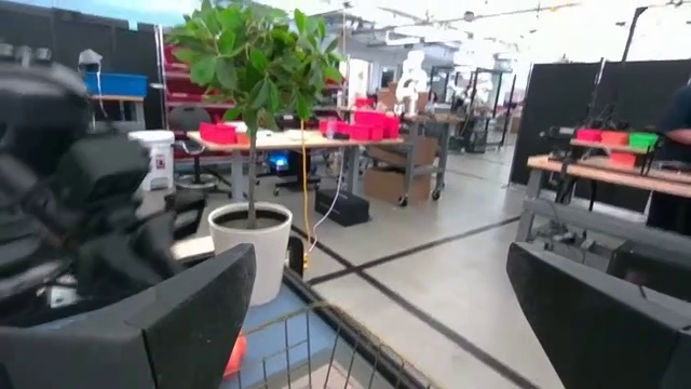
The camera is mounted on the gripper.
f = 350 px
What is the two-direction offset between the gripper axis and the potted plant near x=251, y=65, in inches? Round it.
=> left: 5 in, up: 2 in
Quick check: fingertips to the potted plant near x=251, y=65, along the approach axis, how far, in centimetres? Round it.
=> roughly 36 cm
